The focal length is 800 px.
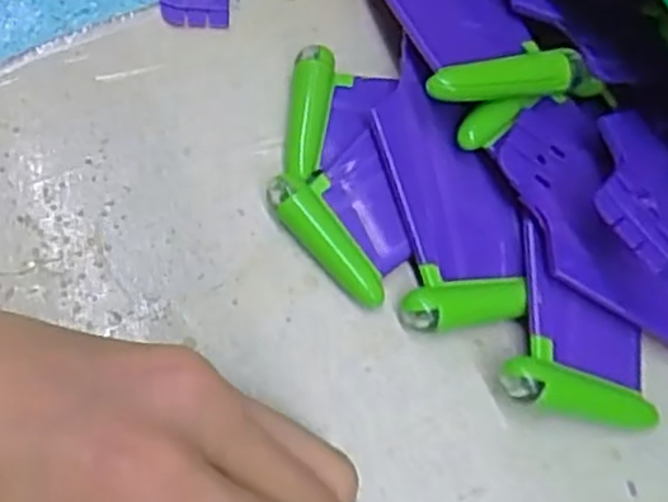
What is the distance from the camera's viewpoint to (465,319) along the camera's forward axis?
0.239 m

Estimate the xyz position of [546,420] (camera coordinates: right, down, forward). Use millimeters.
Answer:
(55, 44, 244)

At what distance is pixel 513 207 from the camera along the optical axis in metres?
0.246

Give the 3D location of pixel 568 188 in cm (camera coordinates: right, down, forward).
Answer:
(6.2, -1.9, 24.1)

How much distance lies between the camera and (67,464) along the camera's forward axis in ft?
0.519

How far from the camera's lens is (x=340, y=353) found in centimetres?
23.5

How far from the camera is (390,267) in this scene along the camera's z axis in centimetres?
24.1

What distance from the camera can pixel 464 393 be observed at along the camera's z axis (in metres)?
0.241

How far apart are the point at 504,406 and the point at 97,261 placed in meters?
0.120

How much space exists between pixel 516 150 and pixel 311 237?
0.201ft

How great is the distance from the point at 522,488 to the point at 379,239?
0.074 meters

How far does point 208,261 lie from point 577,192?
0.104 metres

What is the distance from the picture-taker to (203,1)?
25.3 centimetres

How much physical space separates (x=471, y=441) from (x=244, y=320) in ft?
0.224

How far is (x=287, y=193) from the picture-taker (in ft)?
0.759

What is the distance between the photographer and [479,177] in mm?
245

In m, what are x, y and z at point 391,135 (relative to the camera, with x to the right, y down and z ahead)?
(0.016, -0.035, 0.241)

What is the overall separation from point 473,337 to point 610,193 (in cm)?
5.4
